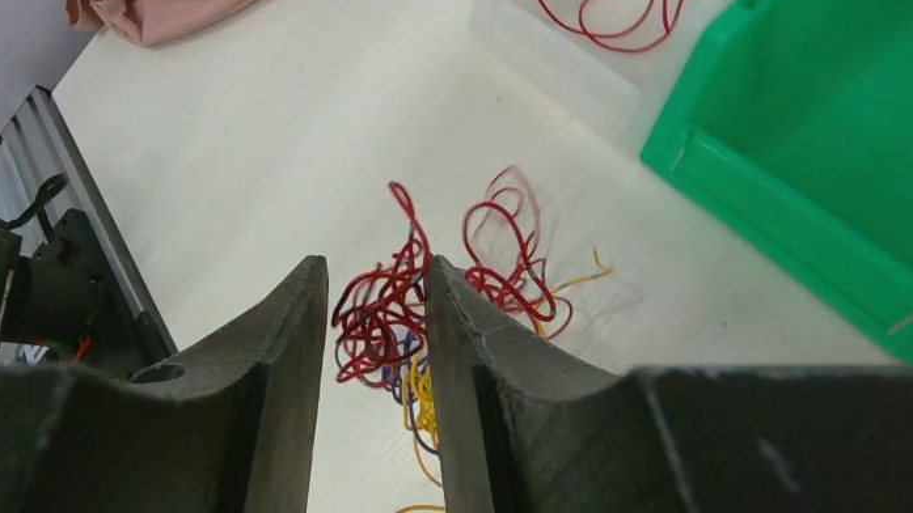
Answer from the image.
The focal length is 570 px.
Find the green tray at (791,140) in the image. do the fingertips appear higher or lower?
Lower
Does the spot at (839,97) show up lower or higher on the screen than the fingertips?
Higher
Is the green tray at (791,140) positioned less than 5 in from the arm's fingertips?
No
